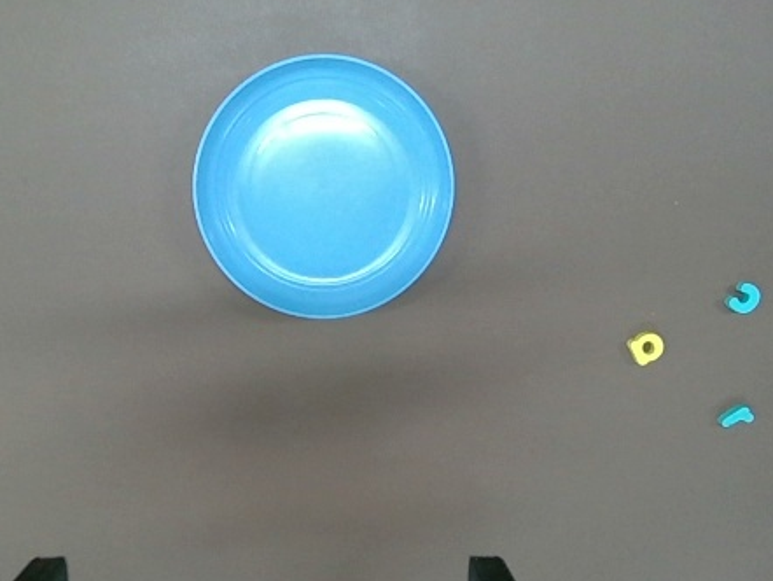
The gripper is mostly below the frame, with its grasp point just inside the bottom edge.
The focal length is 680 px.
Question: Quick one: is the blue plate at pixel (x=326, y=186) leftward of the tool tip?
Answer: No.

Question: How far must the jaws travel forward to reach the level of the blue plate? Answer in cm. Answer in a sentence.
Answer: Along where the gripper points, the separation between its tips and the blue plate is 38.0 cm.

Question: In the wrist image, what vertical offset does the blue plate have from the end effector's pointing axis? Answer in cm. Answer in a sentence.
Answer: To bring the jaws onto the blue plate vertically in the wrist view, the gripper should travel 13.1 cm up.

